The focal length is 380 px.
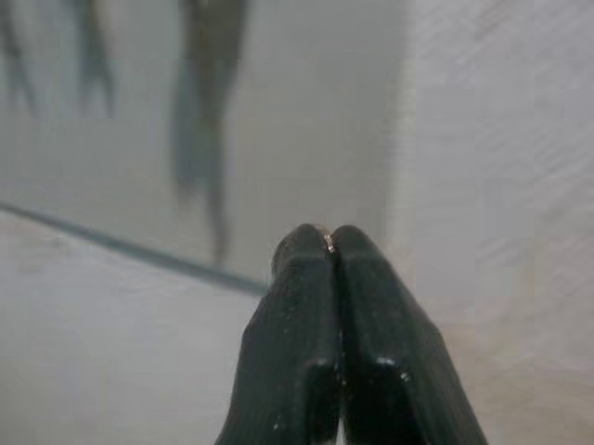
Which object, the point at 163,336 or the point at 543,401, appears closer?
the point at 543,401

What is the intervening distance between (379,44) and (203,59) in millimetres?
64

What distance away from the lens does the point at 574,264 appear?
100mm

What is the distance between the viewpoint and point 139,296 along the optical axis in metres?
0.203

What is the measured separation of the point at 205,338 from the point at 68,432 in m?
0.242

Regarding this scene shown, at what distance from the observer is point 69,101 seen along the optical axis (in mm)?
177

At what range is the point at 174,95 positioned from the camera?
0.474 feet

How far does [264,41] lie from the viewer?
0.119 metres

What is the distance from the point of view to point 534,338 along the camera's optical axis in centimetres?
11.1

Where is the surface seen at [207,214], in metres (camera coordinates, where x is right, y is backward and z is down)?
(-0.039, -0.156, -0.001)

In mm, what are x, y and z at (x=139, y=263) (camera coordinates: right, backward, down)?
(-84, -194, 24)

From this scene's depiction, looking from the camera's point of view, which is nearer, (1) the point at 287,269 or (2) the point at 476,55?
(1) the point at 287,269

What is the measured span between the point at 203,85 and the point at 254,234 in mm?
59

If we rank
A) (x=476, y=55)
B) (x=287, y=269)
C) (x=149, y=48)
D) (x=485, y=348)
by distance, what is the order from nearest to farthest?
(x=287, y=269)
(x=476, y=55)
(x=485, y=348)
(x=149, y=48)

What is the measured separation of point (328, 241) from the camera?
0.099 metres

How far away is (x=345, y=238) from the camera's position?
0.098 m

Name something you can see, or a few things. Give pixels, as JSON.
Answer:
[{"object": "thin metal key ring", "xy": [328, 242]}]

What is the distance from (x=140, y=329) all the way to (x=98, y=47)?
148 millimetres
